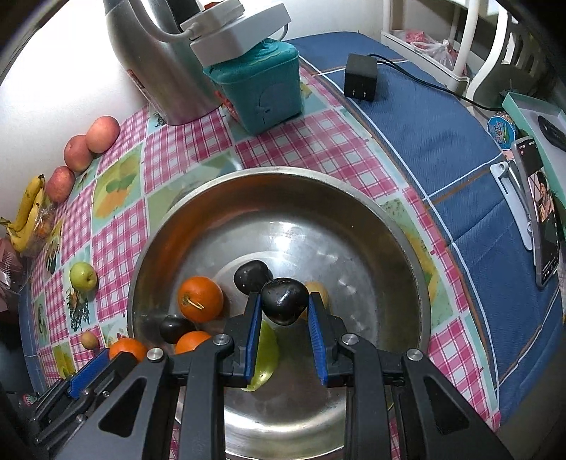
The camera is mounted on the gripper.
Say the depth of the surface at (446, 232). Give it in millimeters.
around 150 mm
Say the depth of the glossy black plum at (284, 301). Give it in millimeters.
around 108 mm
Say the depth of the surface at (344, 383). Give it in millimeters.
around 64 mm
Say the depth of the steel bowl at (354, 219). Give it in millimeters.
around 147 mm
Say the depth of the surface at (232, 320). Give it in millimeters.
around 94 mm
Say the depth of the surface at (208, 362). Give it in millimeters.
around 64 mm
